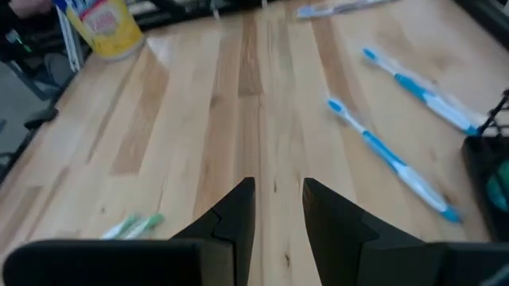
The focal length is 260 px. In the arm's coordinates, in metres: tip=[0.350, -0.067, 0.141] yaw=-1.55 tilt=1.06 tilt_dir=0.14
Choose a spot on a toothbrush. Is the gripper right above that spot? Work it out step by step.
Toothbrush: pixel (409, 175)
Where the gripper would land: (302, 274)
Gap right in the picture ≈ 0.113 m
Gap up in the picture ≈ 0.079 m
Picture right, in the arm's axes = (cos(yaw), sin(yaw)) = (cos(-1.55), sin(-1.55)) = (0.021, -1.000)
Picture up, in the arm's axes = (-sin(yaw), cos(yaw)) = (1.000, 0.021)
Move = gap right * picture right + gap up * picture up = 0.113 * (0.021, -1.000) + 0.079 * (1.000, 0.021) = (0.081, -0.111) m
Goal = tip + move = (0.350, -0.067) + (0.081, -0.111) = (0.431, -0.178) m
Distance to move = sqrt(0.081^2 + (-0.111)^2) = 0.137 m
Lined up (within 0.02 m)? 0.137 >= 0.02, so no
